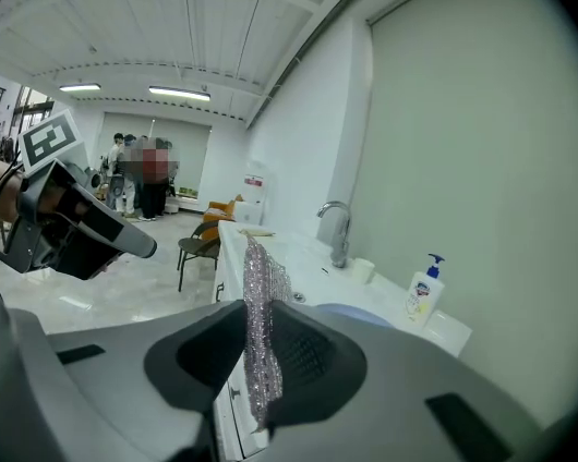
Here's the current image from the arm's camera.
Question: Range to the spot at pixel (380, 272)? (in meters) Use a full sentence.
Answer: The z-distance from the camera to the spot at pixel (380, 272) is 0.714 m.

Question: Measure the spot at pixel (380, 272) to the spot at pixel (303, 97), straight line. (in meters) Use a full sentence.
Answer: Taking depth into account, the spot at pixel (380, 272) and the spot at pixel (303, 97) are 1.556 m apart.

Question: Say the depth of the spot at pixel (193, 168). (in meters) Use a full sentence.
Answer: The estimated depth of the spot at pixel (193, 168) from the camera is 3.560 m.

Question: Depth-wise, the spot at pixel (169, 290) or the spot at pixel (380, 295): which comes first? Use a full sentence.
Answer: When the spot at pixel (169, 290) and the spot at pixel (380, 295) are compared by distance to the camera, the closer is the spot at pixel (380, 295).

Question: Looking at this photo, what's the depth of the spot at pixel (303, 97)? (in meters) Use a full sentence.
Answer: From where the picture was taken, the spot at pixel (303, 97) is about 1.280 m away.

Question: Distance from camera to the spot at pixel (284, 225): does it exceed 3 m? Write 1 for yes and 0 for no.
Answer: 0

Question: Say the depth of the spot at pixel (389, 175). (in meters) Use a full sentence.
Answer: Seen from the camera, the spot at pixel (389, 175) lies at a depth of 0.725 m.

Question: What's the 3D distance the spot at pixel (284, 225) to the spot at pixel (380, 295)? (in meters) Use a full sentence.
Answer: The direct distance between the spot at pixel (284, 225) and the spot at pixel (380, 295) works out to 0.900 m.

